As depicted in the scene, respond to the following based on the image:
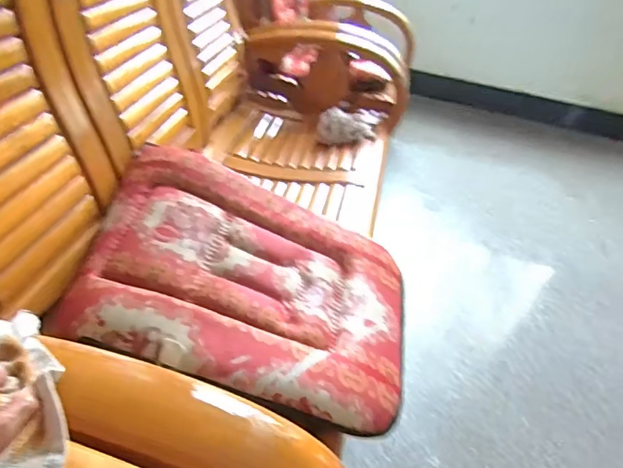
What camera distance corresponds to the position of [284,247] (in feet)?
3.246

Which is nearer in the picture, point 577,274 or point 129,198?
point 129,198

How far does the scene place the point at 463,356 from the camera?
60.92 inches

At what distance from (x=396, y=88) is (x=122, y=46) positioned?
1.176 m

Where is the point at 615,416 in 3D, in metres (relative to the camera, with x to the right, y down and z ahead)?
(0.864, 0.536, 1.492)

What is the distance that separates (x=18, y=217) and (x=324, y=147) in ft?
3.701

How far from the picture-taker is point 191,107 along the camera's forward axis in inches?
57.03

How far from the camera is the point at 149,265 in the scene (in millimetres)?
802

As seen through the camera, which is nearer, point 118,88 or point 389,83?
point 118,88

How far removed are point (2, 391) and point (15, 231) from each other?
1.360 ft

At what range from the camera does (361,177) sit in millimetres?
1533

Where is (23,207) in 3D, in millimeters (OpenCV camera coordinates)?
(-479, -45, 762)

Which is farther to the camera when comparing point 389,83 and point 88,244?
point 389,83

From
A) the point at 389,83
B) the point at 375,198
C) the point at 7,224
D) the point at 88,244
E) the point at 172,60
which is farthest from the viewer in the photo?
the point at 389,83

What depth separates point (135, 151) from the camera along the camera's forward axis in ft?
3.490

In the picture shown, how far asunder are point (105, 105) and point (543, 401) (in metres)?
1.400

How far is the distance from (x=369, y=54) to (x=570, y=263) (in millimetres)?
1188

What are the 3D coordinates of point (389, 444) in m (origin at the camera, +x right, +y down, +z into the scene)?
(0.190, 0.525, 1.199)

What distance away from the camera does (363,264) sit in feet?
3.455

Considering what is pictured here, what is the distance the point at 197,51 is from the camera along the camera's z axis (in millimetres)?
1530

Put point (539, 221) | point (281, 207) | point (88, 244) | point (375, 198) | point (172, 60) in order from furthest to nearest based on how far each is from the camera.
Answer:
point (539, 221), point (375, 198), point (172, 60), point (281, 207), point (88, 244)

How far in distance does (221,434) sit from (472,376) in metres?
1.158

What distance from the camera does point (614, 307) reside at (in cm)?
190.3
